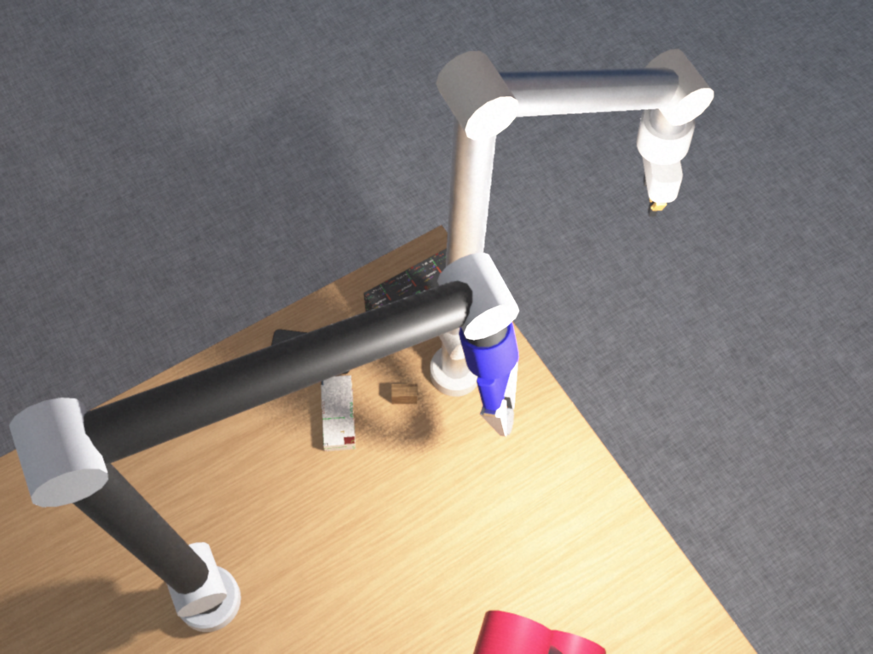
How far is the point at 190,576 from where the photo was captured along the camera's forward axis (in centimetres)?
146.0

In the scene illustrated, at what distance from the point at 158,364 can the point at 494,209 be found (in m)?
1.021

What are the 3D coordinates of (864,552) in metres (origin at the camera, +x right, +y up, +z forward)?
(1.046, -0.552, 2.660)

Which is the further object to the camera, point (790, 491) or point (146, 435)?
point (790, 491)

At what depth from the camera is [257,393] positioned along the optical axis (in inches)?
45.07

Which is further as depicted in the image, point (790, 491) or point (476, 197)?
point (790, 491)

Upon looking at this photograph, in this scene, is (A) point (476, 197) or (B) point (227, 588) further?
(B) point (227, 588)

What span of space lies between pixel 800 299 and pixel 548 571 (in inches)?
62.22

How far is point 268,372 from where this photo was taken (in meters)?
1.151

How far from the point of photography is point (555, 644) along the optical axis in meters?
1.445

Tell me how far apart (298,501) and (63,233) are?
5.321ft

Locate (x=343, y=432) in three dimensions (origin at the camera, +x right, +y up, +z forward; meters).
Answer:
(-0.151, -0.172, 1.778)

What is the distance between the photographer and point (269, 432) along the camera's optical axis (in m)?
1.805

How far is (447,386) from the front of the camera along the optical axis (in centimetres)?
181.0

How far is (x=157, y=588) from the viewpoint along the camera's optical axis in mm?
1687

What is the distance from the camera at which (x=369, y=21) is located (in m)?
3.402

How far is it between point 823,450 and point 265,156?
5.704 ft
